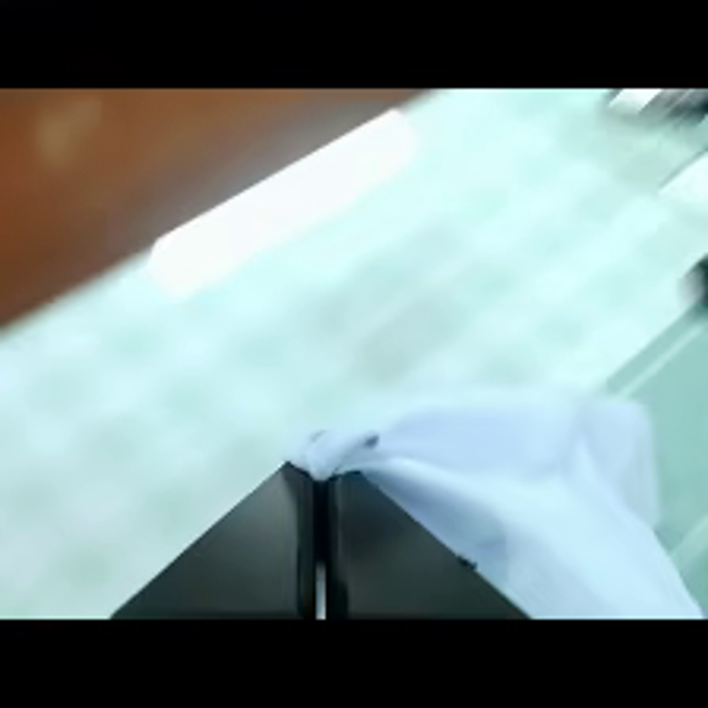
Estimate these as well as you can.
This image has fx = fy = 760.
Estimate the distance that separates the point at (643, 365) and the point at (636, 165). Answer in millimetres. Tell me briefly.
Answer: Roughly 254 mm.
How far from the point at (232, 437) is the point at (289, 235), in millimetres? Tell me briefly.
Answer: Best guess: 218 mm.
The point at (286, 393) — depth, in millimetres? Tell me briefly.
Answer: Close to 630 mm.
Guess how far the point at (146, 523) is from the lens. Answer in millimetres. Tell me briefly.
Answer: The camera is 572 mm from the point at (146, 523).
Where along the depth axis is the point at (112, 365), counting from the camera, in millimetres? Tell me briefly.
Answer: Roughly 641 mm from the viewpoint.
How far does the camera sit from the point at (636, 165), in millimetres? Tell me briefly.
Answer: It's about 796 mm away.
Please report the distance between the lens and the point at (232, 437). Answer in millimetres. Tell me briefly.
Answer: The depth is 609 mm.
